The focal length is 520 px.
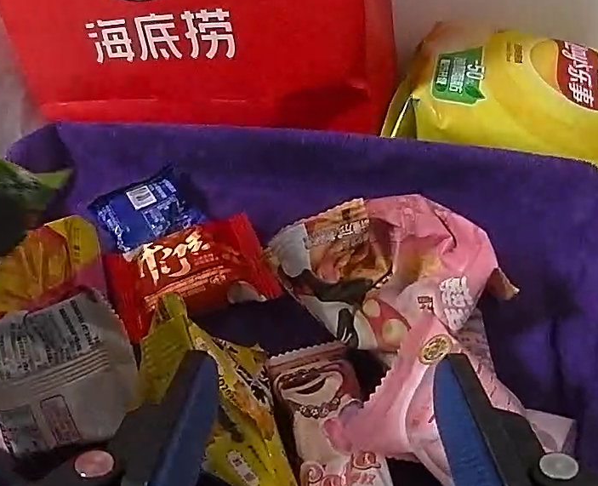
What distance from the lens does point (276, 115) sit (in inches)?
10.56

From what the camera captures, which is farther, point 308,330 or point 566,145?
point 566,145

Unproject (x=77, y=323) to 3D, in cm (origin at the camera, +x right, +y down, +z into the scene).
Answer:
(-8.1, 3.0, 17.9)

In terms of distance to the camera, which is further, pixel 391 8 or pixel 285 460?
pixel 391 8

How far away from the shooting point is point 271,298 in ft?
0.764

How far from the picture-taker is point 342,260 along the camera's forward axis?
16.4 cm

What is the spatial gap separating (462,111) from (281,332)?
0.143 metres

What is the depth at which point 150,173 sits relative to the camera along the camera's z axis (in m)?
0.301

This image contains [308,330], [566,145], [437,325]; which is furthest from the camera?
[566,145]

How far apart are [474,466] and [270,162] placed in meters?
0.211

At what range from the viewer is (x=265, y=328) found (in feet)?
0.732

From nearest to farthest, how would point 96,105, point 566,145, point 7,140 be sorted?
1. point 566,145
2. point 96,105
3. point 7,140

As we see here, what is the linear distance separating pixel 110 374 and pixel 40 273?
0.054 metres

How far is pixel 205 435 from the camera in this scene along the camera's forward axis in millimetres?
102

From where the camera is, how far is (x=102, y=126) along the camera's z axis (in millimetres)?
301

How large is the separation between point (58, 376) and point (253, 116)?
0.165m

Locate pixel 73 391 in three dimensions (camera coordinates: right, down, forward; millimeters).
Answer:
(-85, 55, 178)

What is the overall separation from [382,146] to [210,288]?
10.7 centimetres

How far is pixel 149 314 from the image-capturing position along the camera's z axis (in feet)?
0.691

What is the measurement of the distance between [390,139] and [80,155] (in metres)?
0.196

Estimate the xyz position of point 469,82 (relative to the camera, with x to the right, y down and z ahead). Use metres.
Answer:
(0.090, -0.085, 0.258)

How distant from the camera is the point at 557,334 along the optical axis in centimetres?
18.5

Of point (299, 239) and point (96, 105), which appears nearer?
point (299, 239)
